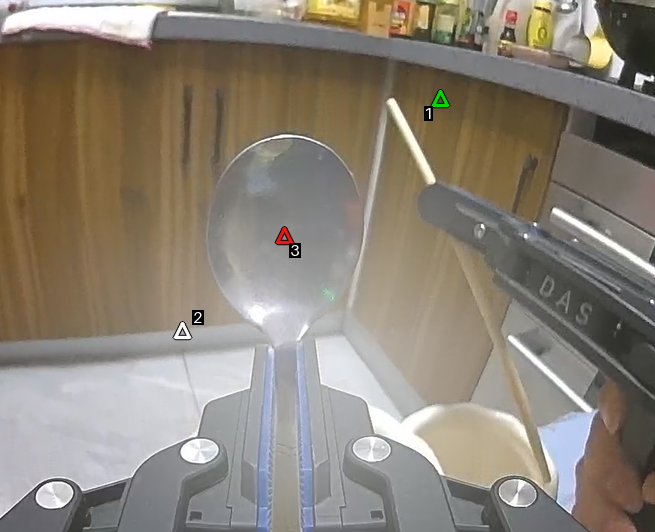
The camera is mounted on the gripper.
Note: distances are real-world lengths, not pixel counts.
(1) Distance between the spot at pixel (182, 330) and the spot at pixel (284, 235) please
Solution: 1.020 m.
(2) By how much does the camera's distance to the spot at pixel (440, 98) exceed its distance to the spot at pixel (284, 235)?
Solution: 0.707 m.
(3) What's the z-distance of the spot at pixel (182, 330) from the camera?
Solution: 1.080 m.
